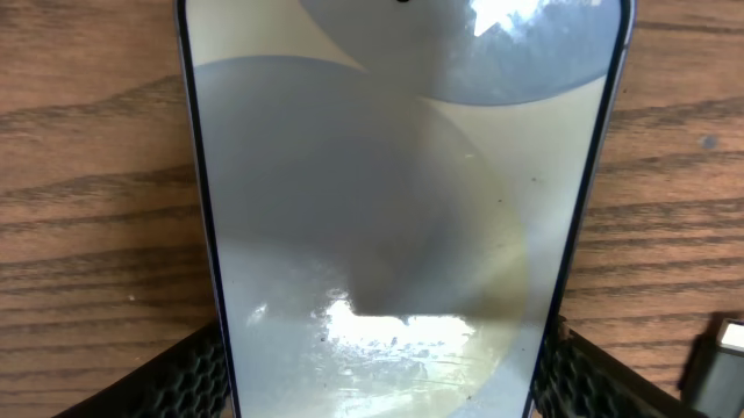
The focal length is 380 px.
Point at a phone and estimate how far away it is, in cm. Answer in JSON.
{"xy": [399, 117], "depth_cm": 6.6}
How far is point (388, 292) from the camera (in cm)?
7.9
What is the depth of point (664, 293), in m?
0.091
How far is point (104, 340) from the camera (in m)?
0.097
